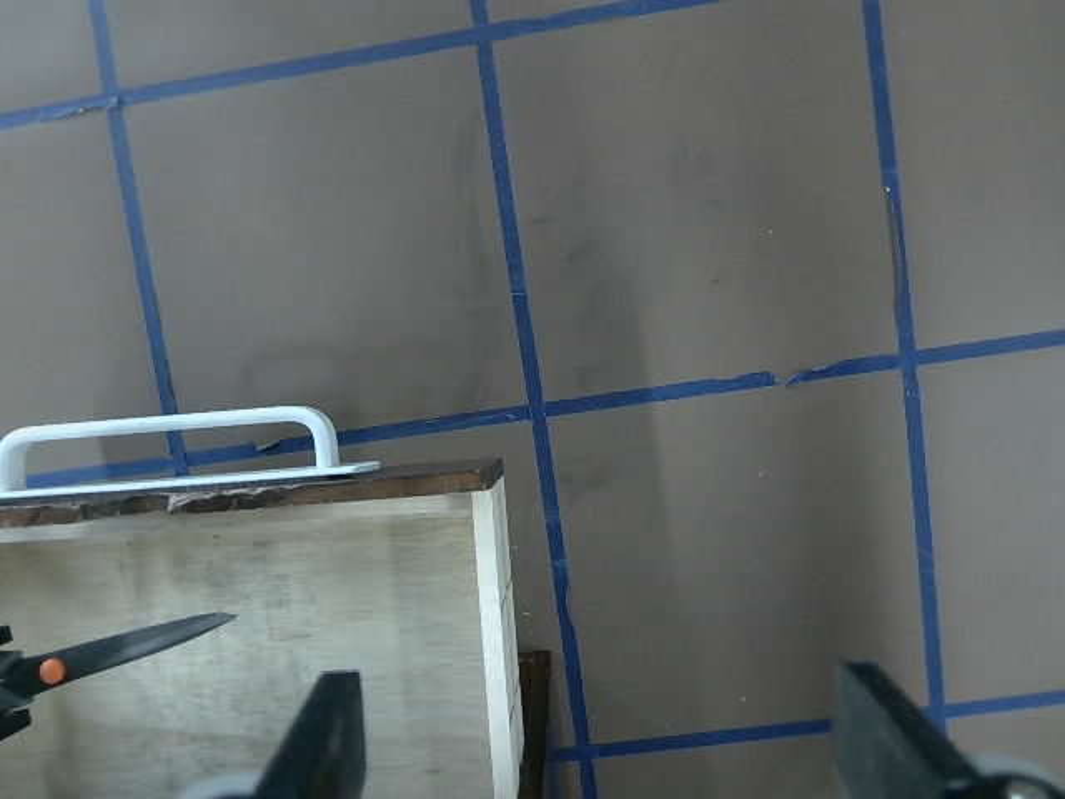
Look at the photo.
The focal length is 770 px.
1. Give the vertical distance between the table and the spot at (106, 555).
It's 12.3cm up.
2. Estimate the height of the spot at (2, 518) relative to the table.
It's 18.1cm up.
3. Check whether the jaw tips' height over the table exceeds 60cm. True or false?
False.
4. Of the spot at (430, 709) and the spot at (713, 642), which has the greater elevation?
It's the spot at (430, 709).
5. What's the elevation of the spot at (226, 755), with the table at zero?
It's 13.1cm up.
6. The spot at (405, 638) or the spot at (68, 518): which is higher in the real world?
It's the spot at (68, 518).
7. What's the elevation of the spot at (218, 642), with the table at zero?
Its height is 12.8cm.
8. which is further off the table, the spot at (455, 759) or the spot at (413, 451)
The spot at (455, 759) is higher.
